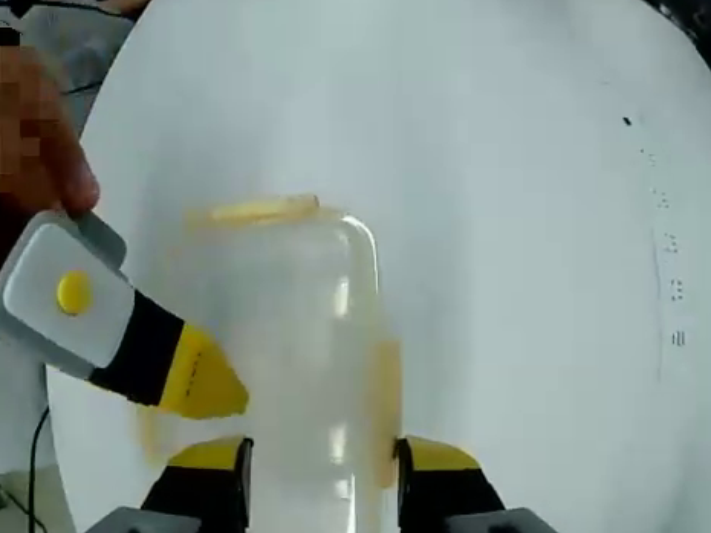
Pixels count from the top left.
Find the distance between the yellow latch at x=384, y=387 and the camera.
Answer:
The yellow latch at x=384, y=387 has a depth from the camera of 19cm.
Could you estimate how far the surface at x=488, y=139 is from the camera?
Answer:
In camera coordinates, the surface at x=488, y=139 has a depth of 22cm.
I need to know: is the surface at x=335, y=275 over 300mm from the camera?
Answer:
No.
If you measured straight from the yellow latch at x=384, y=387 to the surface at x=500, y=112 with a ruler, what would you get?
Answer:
The straight-line distance between the yellow latch at x=384, y=387 and the surface at x=500, y=112 is 23cm.
